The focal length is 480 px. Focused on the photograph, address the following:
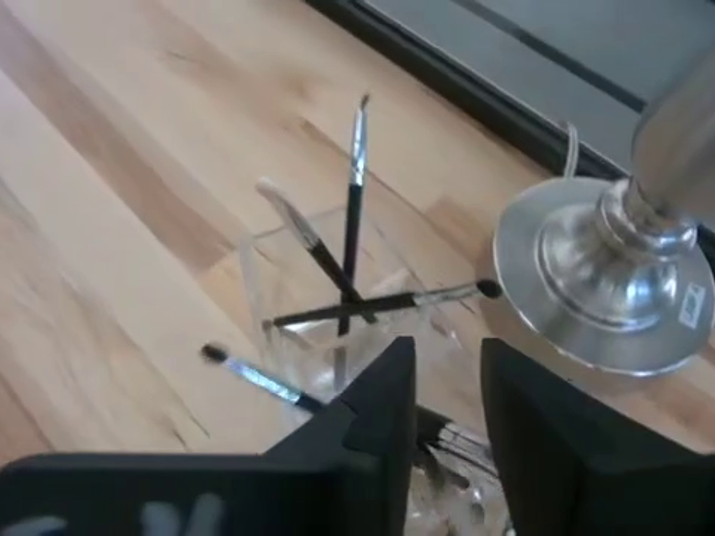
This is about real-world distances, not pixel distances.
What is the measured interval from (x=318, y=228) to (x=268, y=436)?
0.125 m

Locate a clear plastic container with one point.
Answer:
(334, 291)

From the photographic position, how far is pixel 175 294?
10.92 inches

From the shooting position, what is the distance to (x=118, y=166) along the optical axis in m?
0.324

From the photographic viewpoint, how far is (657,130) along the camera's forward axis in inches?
6.79

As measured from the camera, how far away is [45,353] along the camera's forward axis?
25.9 cm

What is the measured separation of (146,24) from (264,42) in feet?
0.313

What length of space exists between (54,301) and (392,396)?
0.857ft

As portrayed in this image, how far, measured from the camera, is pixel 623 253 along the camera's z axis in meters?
0.214

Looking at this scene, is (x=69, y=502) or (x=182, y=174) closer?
(x=69, y=502)

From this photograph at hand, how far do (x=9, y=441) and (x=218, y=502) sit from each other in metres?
0.258

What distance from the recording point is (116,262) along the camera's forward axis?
0.942 feet

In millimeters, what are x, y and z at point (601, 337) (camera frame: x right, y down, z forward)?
(121, 34, 229)

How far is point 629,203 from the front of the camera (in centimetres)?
20.4

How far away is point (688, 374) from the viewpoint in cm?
25.3

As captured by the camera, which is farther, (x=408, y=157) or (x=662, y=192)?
(x=408, y=157)

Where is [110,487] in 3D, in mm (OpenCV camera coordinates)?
(-18, 16, 37)

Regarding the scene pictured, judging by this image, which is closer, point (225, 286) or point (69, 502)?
point (69, 502)
